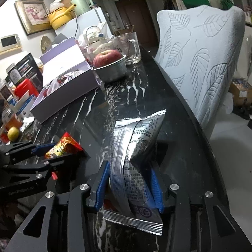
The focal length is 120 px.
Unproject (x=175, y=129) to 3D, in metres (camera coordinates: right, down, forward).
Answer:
(0.065, 0.004, 0.150)

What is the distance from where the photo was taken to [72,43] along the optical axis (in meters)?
0.492

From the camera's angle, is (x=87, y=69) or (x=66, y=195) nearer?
(x=66, y=195)

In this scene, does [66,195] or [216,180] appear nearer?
[66,195]

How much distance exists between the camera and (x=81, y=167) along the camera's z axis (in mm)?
154

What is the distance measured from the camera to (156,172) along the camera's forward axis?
0.090 metres

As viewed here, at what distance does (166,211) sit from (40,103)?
361 mm

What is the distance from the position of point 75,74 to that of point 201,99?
1.238 ft

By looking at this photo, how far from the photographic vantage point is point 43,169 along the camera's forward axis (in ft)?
0.350

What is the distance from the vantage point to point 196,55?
0.252m

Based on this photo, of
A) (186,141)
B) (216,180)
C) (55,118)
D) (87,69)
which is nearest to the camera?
(216,180)

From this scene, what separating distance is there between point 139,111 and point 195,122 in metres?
0.091

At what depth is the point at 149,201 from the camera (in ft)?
0.247

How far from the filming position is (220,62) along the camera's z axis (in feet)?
0.568

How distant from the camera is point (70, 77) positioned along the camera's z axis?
1.096ft

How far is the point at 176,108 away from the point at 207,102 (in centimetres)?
15.2

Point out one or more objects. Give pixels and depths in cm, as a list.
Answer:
- silver packet [139,167]: 9.3 cm

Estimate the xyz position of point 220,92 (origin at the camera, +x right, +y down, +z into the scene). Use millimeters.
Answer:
(216, -82, 205)
